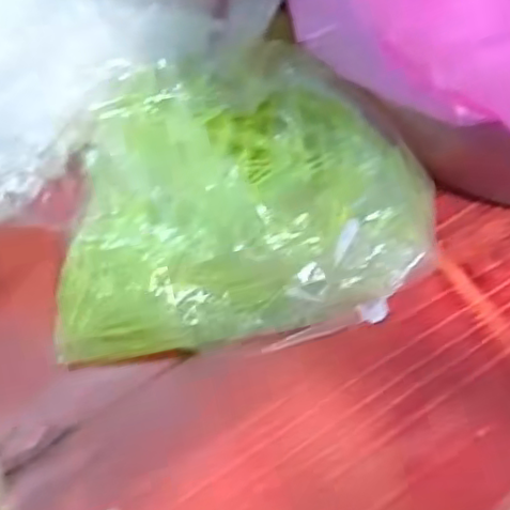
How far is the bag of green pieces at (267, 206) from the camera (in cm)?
36.7
